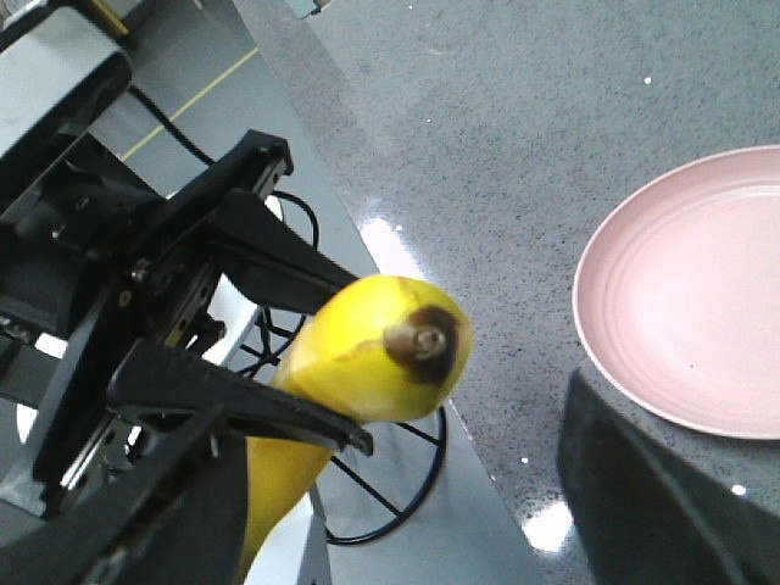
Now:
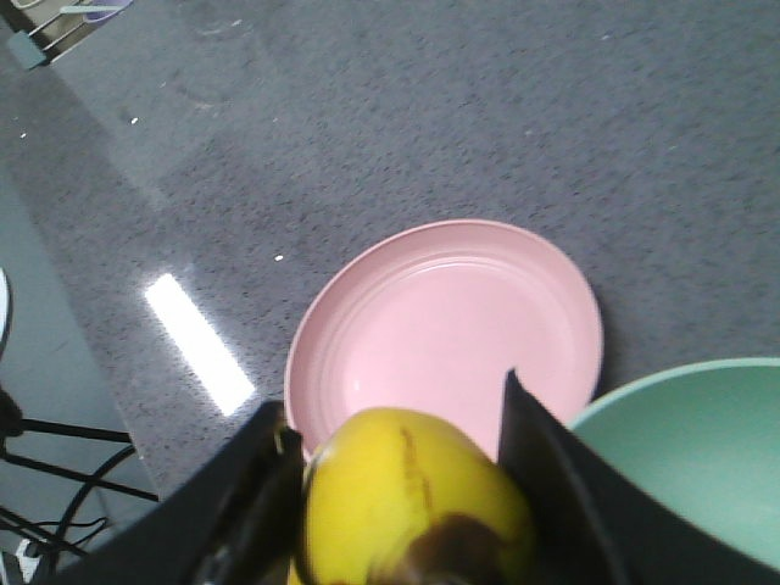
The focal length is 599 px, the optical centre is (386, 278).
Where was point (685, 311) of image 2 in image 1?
out of view
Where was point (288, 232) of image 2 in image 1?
[562, 160]
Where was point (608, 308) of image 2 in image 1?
out of view
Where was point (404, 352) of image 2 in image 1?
[702, 281]
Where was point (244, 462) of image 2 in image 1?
on the gripper
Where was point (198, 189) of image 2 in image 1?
[466, 120]
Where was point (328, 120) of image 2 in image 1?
[606, 46]
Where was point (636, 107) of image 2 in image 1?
out of view
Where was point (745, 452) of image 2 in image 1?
out of view
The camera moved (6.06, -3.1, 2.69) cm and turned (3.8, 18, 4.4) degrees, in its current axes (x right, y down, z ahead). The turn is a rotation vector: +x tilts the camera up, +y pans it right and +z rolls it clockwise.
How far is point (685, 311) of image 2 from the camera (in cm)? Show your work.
Same point in image 1: out of view, so can't triangulate
Depth ≈ 35.3 cm
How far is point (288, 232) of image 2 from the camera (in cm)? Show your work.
Same point in image 1: (562, 160)
Lens distortion: small
With the camera's turn undone = (562, 160) rotated by (-3.8, -18, -4.4) degrees = (361, 199)
Disparity in x = 361 − 288 = 73 px
Pixels from centre = 361 − 386 = -25 px
Depth = (focal length × move right − pixels from centre × move ahead) / disparity = (599 × 6.06 − (-25) × 2.69) / 73 = (3629.94 − (-67.25)) / 73 = 3697.19 / 73 = 50.6 cm
